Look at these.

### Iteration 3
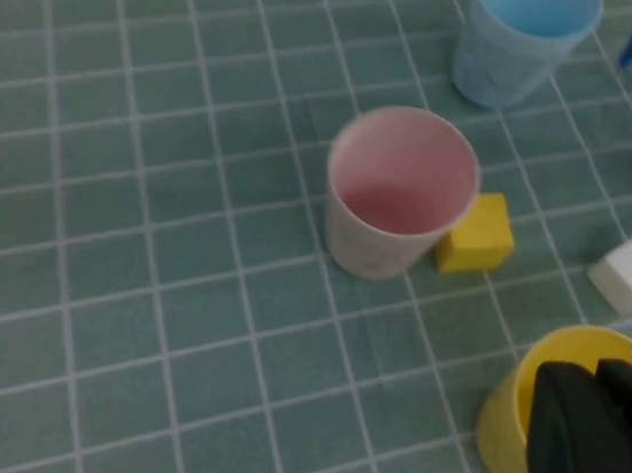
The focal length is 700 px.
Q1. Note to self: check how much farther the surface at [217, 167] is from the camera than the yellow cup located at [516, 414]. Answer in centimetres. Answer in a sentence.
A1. Along the viewing axis, the surface at [217, 167] lies beyond the yellow cup located at [516, 414] by 13.8 centimeters.

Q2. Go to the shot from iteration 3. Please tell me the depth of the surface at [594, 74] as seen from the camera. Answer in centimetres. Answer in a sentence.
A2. From the lens, the surface at [594, 74] is about 52.2 centimeters away.

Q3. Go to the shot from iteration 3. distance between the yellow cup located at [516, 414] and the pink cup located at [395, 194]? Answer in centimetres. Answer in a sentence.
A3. As the crow flies, the yellow cup located at [516, 414] to the pink cup located at [395, 194] is 15.2 centimeters.


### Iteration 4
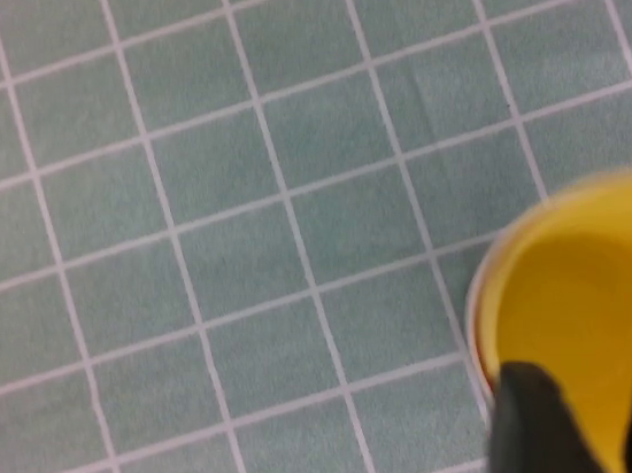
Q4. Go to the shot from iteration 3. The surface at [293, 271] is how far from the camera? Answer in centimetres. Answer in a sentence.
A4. The camera sees the surface at [293, 271] at a depth of 41.8 centimeters.

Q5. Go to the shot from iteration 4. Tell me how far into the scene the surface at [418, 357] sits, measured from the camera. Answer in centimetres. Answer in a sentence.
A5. Measured from the camera, the surface at [418, 357] is 27.7 centimeters away.

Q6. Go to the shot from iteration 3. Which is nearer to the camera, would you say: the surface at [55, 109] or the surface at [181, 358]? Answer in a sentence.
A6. Of the two, the surface at [55, 109] and the surface at [181, 358], the one nearest the camera is the surface at [181, 358].

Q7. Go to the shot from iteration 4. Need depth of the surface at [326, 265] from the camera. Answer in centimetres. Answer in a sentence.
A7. Seen from the camera, the surface at [326, 265] lies at a depth of 28.5 centimeters.

